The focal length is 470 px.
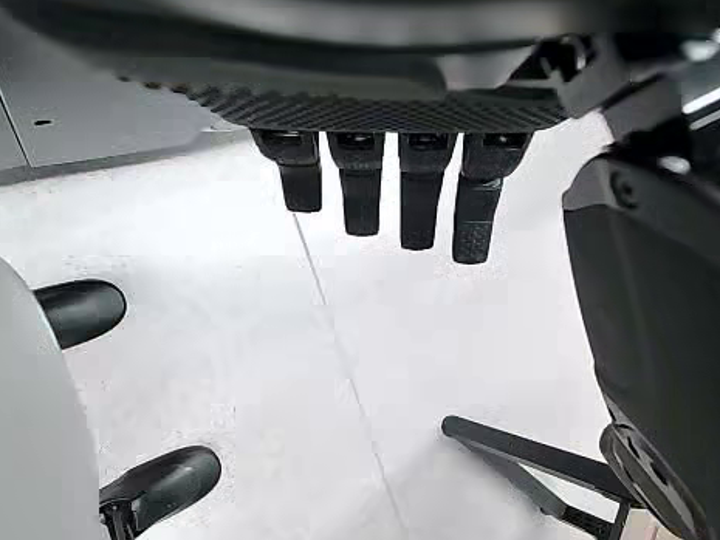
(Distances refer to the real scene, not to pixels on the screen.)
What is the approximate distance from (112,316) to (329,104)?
532mm

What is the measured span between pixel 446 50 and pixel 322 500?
699 millimetres

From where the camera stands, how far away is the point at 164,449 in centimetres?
56.9

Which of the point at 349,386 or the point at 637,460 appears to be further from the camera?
the point at 349,386

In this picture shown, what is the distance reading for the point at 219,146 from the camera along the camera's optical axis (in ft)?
1.98

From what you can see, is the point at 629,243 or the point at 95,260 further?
the point at 95,260

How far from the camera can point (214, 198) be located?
0.60 meters

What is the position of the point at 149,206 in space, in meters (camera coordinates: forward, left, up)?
(0.565, 0.246, 0.075)

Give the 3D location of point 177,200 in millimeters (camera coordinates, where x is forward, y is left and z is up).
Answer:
(579, 219, 85)

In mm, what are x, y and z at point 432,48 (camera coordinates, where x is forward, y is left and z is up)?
(56, -9, 26)

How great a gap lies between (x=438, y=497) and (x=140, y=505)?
455 millimetres

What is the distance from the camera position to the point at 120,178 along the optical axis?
0.55 m

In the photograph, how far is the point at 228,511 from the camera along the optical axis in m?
0.60

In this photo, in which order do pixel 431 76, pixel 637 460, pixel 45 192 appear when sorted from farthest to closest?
pixel 45 192, pixel 637 460, pixel 431 76

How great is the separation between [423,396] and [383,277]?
0.20 meters

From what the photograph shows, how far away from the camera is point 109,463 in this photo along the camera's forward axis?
21.36 inches

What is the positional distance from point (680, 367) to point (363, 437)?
665 mm

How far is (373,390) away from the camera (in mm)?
700

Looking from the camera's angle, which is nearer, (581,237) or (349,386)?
(581,237)

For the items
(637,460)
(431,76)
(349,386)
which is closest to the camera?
(431,76)

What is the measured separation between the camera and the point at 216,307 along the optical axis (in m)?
0.60

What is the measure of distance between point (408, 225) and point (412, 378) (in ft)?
1.99

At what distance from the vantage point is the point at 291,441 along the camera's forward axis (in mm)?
640
